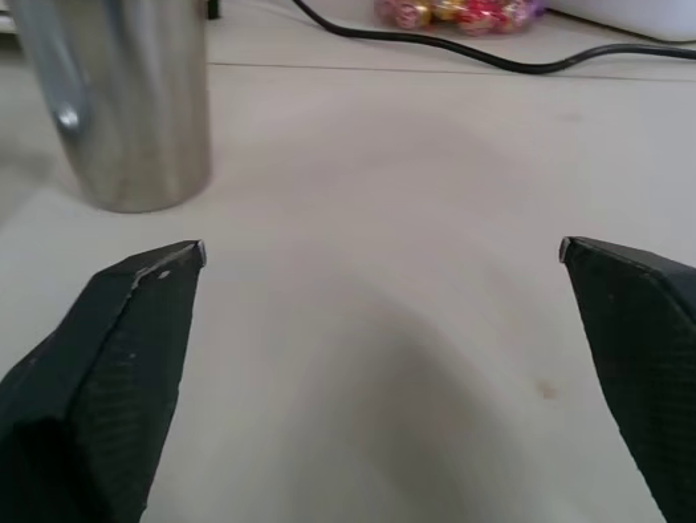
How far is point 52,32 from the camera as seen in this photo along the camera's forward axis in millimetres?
147

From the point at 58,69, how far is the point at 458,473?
0.156 metres

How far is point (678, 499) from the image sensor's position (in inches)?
2.71

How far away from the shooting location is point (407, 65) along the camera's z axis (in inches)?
12.74

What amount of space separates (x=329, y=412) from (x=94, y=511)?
6.0 cm

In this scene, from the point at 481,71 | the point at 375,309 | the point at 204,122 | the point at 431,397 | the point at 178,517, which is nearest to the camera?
the point at 178,517

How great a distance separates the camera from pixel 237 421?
0.377 ft

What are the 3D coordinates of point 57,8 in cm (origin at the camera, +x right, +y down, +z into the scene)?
(-8.1, -7.1, 14.2)

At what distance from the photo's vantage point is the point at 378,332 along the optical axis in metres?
0.136

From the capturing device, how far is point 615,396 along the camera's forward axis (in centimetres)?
8.4

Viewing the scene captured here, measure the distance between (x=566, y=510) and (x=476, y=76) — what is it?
0.262 meters

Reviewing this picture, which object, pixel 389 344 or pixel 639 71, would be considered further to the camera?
pixel 639 71

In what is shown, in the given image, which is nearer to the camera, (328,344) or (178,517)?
(178,517)

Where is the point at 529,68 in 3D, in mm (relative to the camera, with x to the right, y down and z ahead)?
(109, -115, 307)

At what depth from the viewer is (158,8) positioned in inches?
5.81

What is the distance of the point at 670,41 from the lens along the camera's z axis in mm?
389

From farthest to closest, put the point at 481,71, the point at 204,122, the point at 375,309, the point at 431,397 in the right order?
1. the point at 481,71
2. the point at 204,122
3. the point at 375,309
4. the point at 431,397

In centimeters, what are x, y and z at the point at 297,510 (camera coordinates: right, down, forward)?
(-0.9, 4.7, 10.0)

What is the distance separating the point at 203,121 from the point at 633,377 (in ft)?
0.496

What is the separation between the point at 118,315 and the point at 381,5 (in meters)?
0.386

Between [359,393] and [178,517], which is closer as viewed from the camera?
[178,517]

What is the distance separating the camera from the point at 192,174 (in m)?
0.184

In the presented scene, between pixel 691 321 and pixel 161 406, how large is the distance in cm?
7.3
